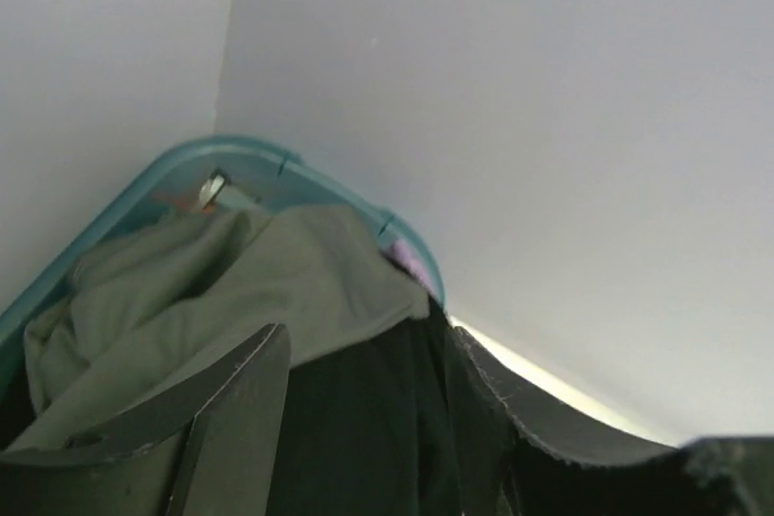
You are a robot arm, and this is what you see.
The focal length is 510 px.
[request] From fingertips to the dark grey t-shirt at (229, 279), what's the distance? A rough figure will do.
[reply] Estimated at 19 centimeters.
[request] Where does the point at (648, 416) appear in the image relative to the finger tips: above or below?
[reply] The point at (648, 416) appears below the finger tips in the image.
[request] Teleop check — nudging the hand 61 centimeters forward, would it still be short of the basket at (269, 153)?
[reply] No
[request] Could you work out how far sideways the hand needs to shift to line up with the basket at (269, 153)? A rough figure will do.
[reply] From here, 9 centimeters left.
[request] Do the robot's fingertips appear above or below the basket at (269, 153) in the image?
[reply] In the image, the robot's fingertips are below the basket at (269, 153).
